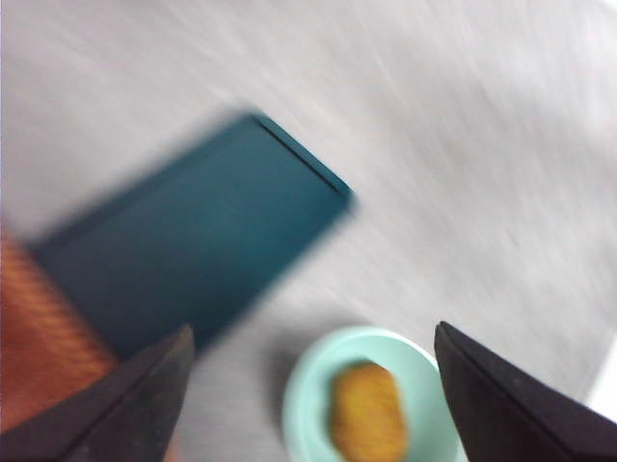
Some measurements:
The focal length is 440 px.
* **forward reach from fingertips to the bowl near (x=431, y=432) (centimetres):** 14.1
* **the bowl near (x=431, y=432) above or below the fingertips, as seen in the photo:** below
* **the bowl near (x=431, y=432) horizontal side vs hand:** right
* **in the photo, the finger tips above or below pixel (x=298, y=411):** above
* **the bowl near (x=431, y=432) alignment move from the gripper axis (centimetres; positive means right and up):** 8.2, -17.6
